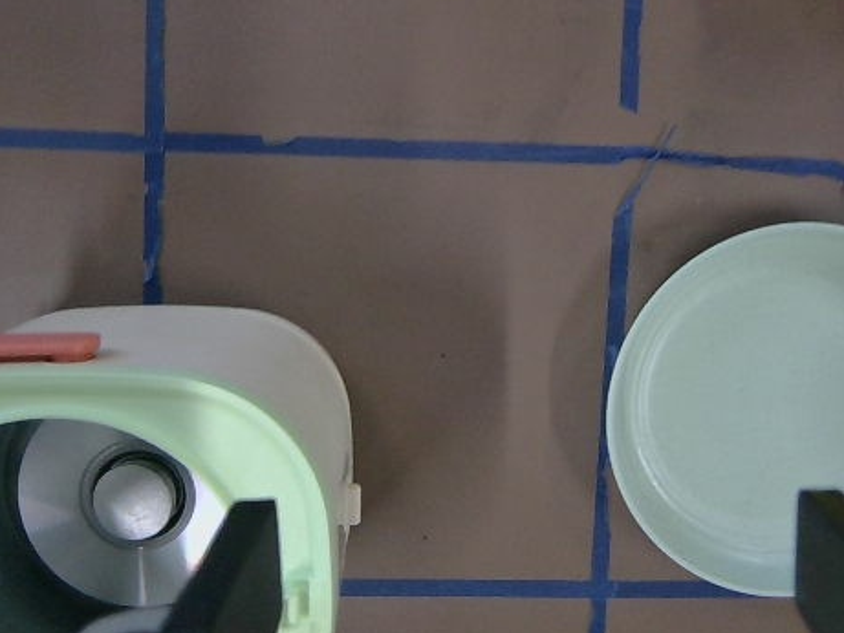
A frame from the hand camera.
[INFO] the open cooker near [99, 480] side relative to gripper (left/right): Left.
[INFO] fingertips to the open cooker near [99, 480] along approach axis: 23.2 centimetres.
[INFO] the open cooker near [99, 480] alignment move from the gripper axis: Left 18.7 centimetres / down 9.3 centimetres.
